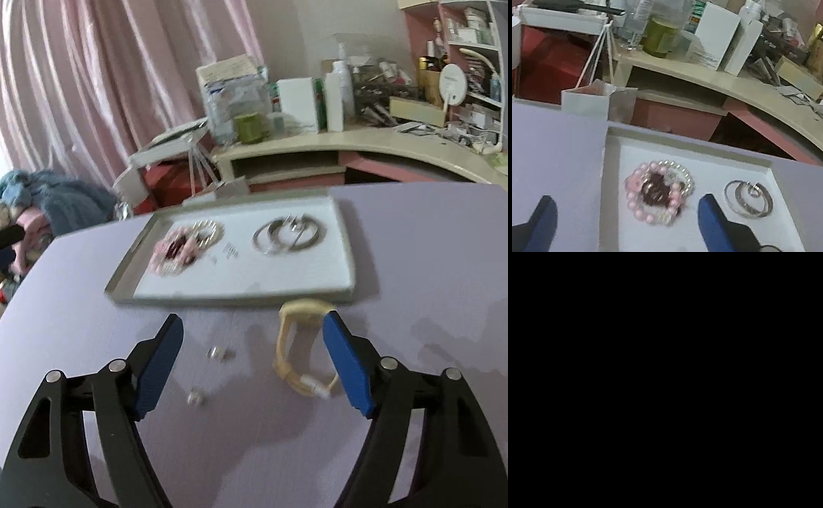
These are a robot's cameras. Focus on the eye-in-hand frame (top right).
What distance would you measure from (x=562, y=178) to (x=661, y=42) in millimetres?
508

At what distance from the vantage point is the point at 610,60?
0.613 m

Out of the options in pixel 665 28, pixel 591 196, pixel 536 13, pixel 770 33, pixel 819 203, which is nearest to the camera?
pixel 591 196

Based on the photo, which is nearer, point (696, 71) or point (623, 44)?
point (623, 44)

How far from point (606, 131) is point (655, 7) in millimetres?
475

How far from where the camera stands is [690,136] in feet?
2.941

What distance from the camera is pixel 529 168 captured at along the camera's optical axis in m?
0.293

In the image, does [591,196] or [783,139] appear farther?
[783,139]

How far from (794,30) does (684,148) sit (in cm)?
95.2

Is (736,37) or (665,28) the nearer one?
(665,28)

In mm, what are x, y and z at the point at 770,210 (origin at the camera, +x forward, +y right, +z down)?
(391, 163, 127)

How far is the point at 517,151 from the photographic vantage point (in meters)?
0.305

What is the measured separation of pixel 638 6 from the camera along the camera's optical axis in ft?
2.094

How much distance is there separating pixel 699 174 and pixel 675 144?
57 millimetres

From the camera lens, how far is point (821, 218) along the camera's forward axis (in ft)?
1.410

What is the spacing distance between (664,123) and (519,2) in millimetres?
670

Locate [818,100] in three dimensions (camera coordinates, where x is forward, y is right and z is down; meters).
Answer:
(1.013, 0.628, -0.107)

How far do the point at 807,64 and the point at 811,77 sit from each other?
0.200 m

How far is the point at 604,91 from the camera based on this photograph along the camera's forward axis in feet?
2.219

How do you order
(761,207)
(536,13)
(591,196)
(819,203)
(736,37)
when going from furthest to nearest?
1. (736,37)
2. (536,13)
3. (819,203)
4. (761,207)
5. (591,196)

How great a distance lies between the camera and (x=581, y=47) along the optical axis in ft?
2.495

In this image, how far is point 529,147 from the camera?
1.044 ft

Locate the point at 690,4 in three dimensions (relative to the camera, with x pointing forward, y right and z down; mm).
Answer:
(737, 74, -350)
